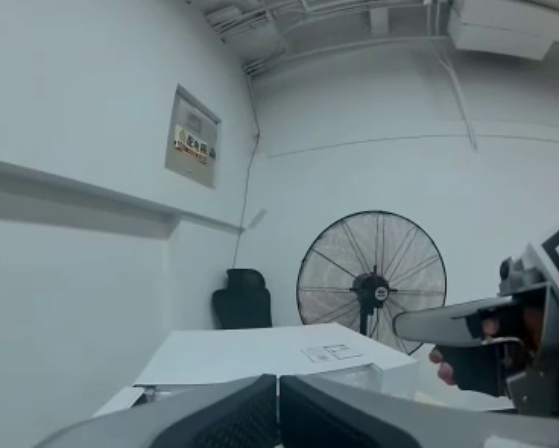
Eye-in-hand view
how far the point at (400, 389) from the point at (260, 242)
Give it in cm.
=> Approx. 162.3 cm
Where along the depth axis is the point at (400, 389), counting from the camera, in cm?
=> Approx. 28.1 cm
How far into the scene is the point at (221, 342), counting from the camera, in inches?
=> Approx. 16.4 in
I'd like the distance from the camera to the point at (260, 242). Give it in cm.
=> Approx. 186.2 cm
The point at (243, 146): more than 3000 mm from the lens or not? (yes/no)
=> No
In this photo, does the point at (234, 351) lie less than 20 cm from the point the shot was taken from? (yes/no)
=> No
